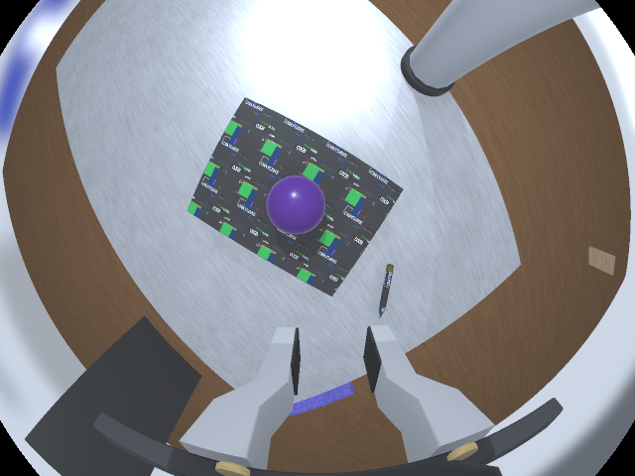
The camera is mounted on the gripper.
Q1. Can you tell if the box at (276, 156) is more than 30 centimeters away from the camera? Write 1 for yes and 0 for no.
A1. 0

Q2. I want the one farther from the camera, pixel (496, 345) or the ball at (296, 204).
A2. pixel (496, 345)

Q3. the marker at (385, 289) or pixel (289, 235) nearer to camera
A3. pixel (289, 235)

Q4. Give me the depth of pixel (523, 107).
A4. 97.7 centimeters

